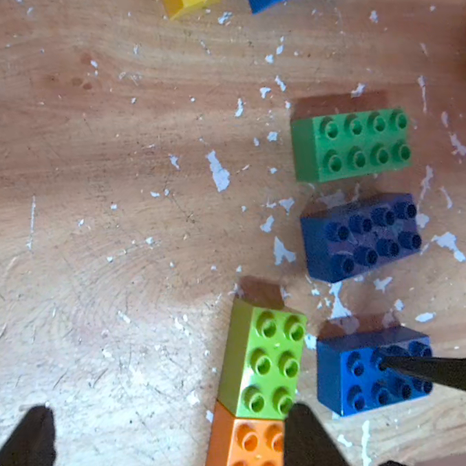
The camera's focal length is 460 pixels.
Query: Is the breadth of the green brick located at (x=264, y=345) smaller than 20 mm? Answer yes or no.
Result: No.
Query: What depth does the camera see the green brick located at (x=264, y=345) at?
Result: 224 mm.
